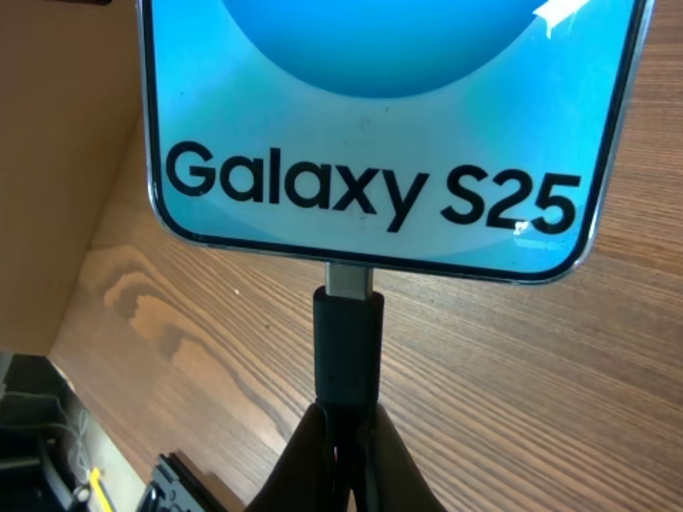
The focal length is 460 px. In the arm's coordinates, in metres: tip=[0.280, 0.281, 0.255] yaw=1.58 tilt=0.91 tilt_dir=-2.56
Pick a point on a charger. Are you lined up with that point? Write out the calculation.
Charger: at (347, 334)
Where the gripper would land, going straight down: (577, 406)
Gap right in the picture ~ 0.008 m (as if seen from straight overhead; perspective puts the point's pixel left of the landing spot)
Gap up in the picture ~ 0.016 m
Picture right, in the arm's axes = (cos(yaw), sin(yaw)) = (cos(1.58), sin(1.58)) = (-0.009, 1.000)
Picture up, in the arm's axes = (-sin(yaw), cos(yaw)) = (-1.000, -0.009)
Move = gap right * picture right + gap up * picture up = 0.008 * (-0.009, 1.000) + 0.016 * (-1.000, -0.009) = (-0.016, 0.008) m
Goal = tip + move = (0.280, 0.281) + (-0.016, 0.008) = (0.264, 0.289) m
Distance to move = sqrt((-0.016)**2 + 0.008**2) = 0.018 m
Lined up (within 0.02 m)? 0.018 < 0.02, so yes
